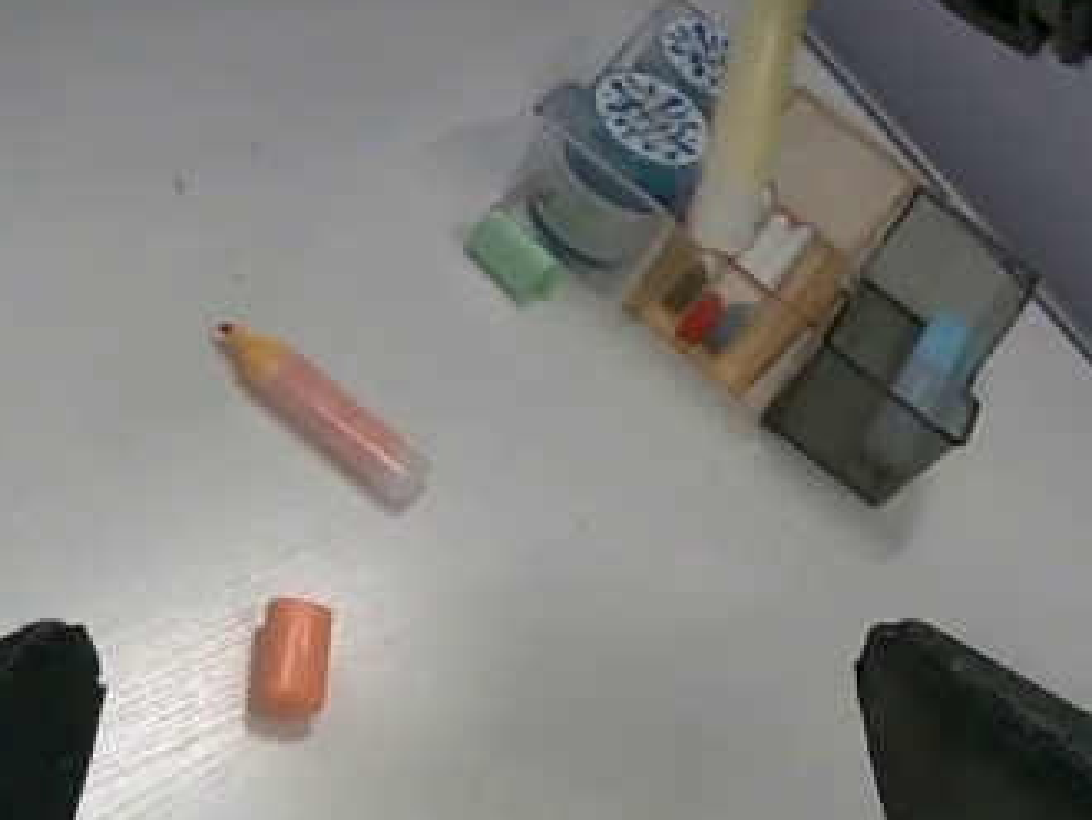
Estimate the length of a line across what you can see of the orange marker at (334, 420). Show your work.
True size ≈ 10.4 cm
Edges: (222, 325), (419, 492)
Size in pixels = √((419 − 222)² + (492 − 325)²) = 258 px
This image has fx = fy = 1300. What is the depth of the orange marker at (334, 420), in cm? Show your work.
Distance from the camera = focal length × true size ÷ size in pixels = 1300 × 10.4 ÷ 258 = 52.4 cm
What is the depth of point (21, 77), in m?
0.554
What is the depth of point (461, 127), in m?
0.653
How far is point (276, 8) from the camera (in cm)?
64.3
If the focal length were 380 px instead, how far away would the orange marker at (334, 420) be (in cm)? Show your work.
Distance from the camera = focal length × true size ÷ size in pixels = 380 × 10.4 ÷ 258 = 15.3 cm
